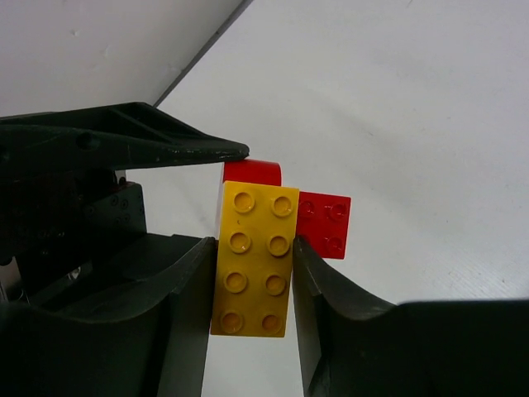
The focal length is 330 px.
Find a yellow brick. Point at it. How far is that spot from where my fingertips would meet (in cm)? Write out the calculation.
Where the fingertips would meet: pixel (254, 243), depth ≈ 14.9 cm
Yellow brick: pixel (259, 212), depth ≈ 13.4 cm
Ahead = object depth - fingertip depth = 13.4 - 14.9 = -1.5 cm
Right of the fingertips ≈ 0.3 cm
Down from the fingertips ≈ -1.4 cm
Total distance = √(ahead² + right² + down²) = √((-1.5)² + 0.3² + (-1.4)²) = 2.1 cm
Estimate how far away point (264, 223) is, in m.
0.13
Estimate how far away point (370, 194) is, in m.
0.43
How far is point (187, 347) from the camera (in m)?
0.09
